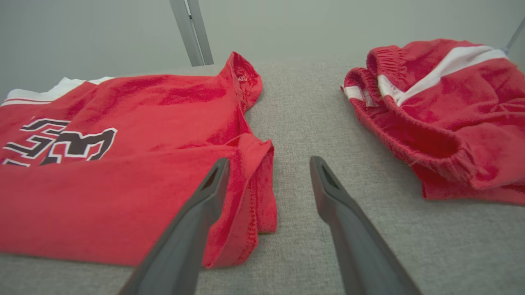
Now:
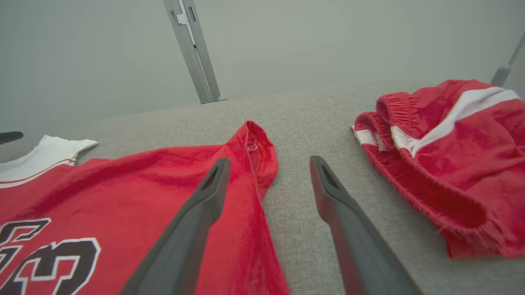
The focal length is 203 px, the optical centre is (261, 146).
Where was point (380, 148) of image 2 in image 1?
[368, 104]
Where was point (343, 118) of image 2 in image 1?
[334, 79]
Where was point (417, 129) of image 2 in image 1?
[404, 81]
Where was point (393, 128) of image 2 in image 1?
[379, 76]
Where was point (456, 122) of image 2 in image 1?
[442, 77]
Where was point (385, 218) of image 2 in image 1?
[365, 164]
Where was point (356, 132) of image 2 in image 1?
[345, 89]
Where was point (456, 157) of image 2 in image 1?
[439, 110]
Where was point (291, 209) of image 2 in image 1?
[275, 155]
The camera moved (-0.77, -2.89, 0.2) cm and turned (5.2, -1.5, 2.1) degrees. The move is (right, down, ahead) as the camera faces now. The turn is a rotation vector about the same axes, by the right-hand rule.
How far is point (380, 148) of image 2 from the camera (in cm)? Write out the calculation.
Same point in image 1: (368, 104)
Lens distortion: small
With the camera's turn undone = (368, 104) rotated by (-5.2, 1.5, -2.1) degrees = (372, 118)
Parallax in y = 118 - 148 = -30 px
Pixels from centre = 118 - 146 = -28 px
Depth = (focal length * move down - pixels from centre * move ahead) / parallax = (203 * (-2.89) - (-28) * 0.2) / (-30) = (-586.67 - (-5.6)) / (-30) = -581.07 / (-30) = 19.4 cm
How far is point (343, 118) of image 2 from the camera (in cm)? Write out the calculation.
Same point in image 1: (334, 79)
Lens distortion: small
With the camera's turn undone = (334, 79) rotated by (-5.2, 1.5, -2.1) degrees = (336, 96)
Parallax in y = 96 - 118 = -22 px
Pixels from centre = 96 - 146 = -50 px
Depth = (focal length * move down - pixels from centre * move ahead) / parallax = (203 * (-2.89) - (-50) * 0.2) / (-22) = (-586.67 - (-10)) / (-22) = -576.67 / (-22) = 26.2 cm
